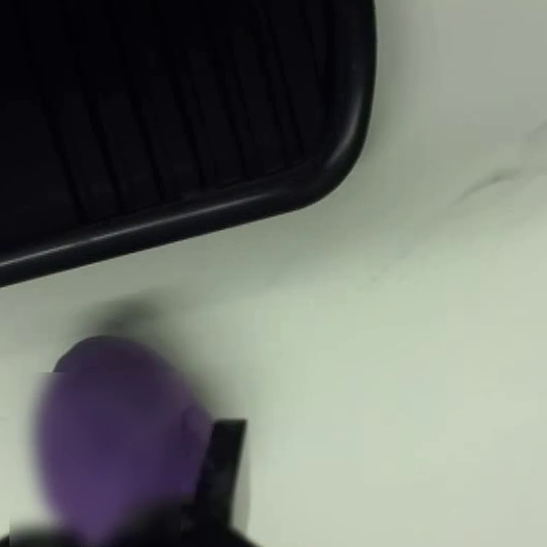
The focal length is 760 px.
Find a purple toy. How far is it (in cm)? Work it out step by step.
Location: (124, 419)
Endpoints: (40, 473), (190, 391)
Span in pixels = sqrt((190 - 40)^2 + (473 - 391)^2) = 171 px
Real span: about 6.3 cm
Depth = focal length * real span / span in pixels = 760 * 6.3 / 171 = 28.0 cm
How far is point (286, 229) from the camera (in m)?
0.30
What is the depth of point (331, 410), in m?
0.32
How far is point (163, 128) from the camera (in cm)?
29.6
